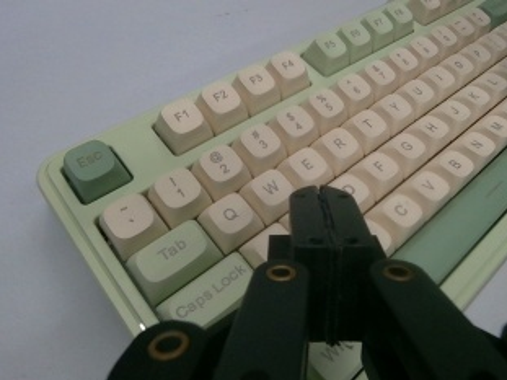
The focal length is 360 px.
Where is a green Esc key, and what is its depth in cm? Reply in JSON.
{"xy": [96, 173], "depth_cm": 12.5}
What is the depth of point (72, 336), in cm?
12.9
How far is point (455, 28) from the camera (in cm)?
20.5
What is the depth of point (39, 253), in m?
0.145
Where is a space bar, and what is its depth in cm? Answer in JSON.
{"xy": [444, 240], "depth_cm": 13.3}
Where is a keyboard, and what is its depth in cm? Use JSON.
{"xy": [398, 111], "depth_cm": 16.5}
